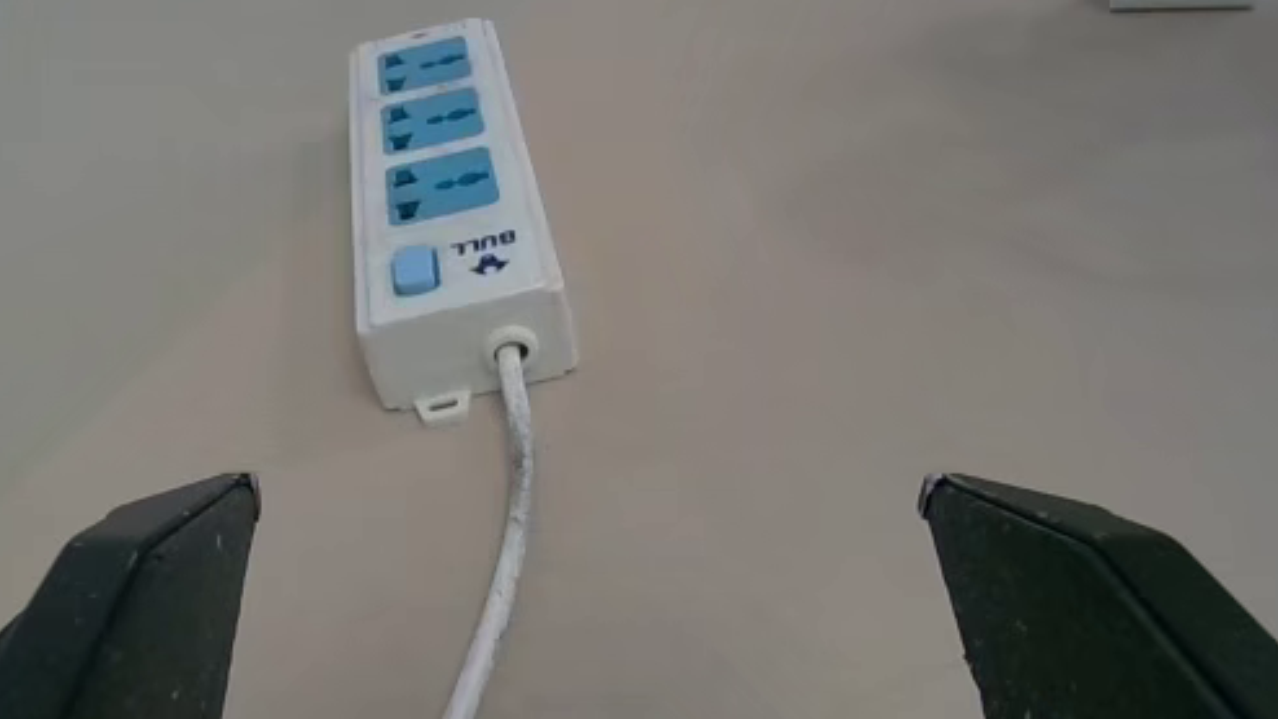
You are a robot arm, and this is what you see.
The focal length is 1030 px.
- need width of the strip
(in millimetres)
= 53
- How far is the strip from me, looking through this camera, in millimetres?
= 287
